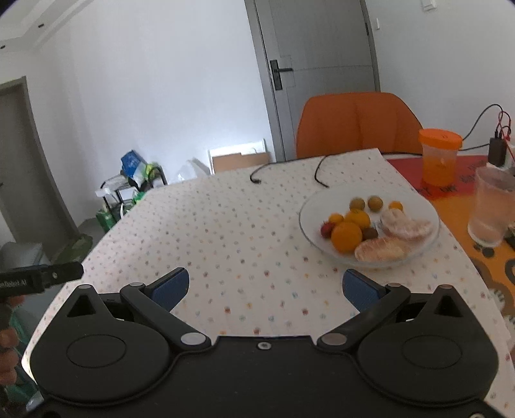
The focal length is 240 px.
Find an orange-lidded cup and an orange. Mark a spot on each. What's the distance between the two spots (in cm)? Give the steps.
Orange-lidded cup: pixel (440, 145), depth ≈ 36.1 cm
Orange: pixel (346, 237), depth ≈ 29.0 cm
Difference in the image plane ≈ 28.7 cm
Depth difference = 36.1 - 29.0 = 7.1 cm
Distance = sqrt(difference in the image plane^2 + depth difference^2) = sqrt(28.7^2 + 7.1^2) = 29.6 cm
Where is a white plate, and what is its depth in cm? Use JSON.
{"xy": [326, 202], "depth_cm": 38.4}
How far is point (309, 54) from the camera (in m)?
1.428
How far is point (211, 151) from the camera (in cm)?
186.4
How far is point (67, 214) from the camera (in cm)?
206.8
